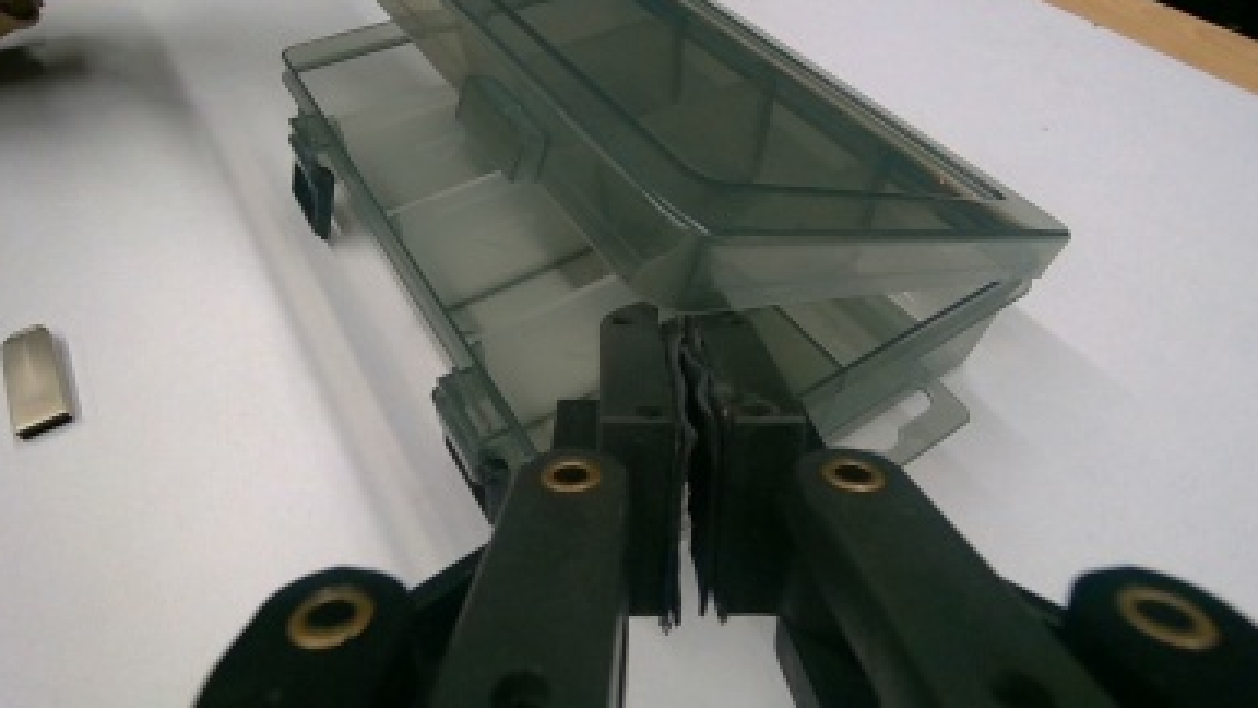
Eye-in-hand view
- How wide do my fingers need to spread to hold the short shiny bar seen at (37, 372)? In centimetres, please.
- The short shiny bar seen at (37, 372): about 1.5 cm.
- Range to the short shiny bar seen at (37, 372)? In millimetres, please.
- Looks like 192 mm.
